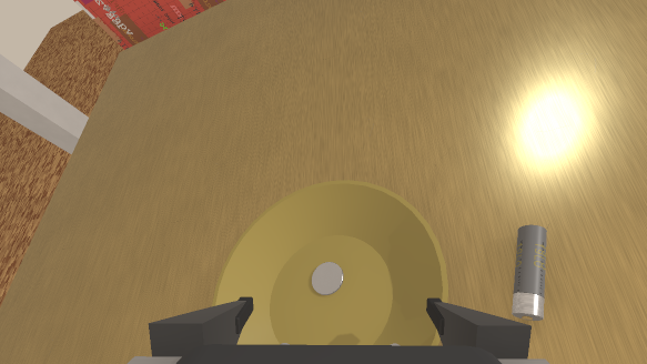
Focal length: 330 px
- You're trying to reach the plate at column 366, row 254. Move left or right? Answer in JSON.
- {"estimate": "right"}
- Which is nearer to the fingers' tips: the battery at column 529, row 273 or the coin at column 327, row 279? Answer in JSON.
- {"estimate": "coin"}
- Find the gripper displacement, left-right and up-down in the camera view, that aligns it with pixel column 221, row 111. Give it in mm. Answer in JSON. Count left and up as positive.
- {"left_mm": 135, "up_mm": 126}
